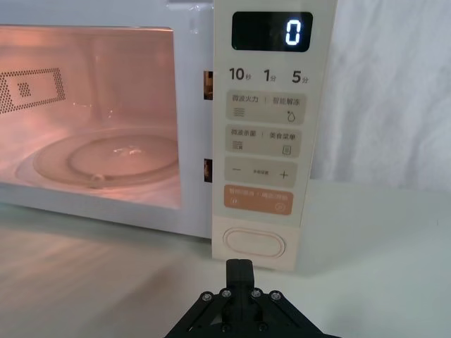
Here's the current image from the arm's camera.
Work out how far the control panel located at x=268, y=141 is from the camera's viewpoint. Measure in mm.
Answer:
214
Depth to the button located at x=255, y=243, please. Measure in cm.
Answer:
25.7
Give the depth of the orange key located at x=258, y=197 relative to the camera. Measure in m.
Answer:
0.235
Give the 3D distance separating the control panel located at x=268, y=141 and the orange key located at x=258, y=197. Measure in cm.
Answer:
5.0
